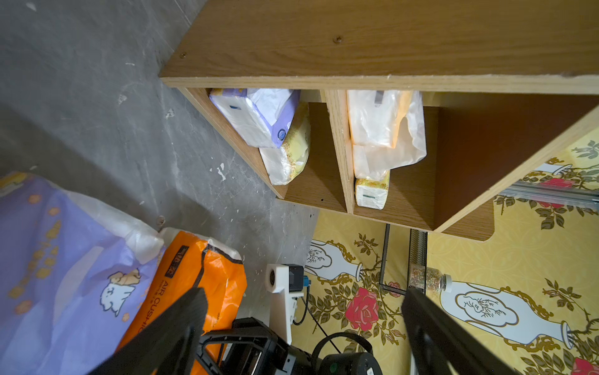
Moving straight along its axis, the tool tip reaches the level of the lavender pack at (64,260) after 2.3 centimetres.
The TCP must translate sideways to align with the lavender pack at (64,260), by 13.1 centimetres left.
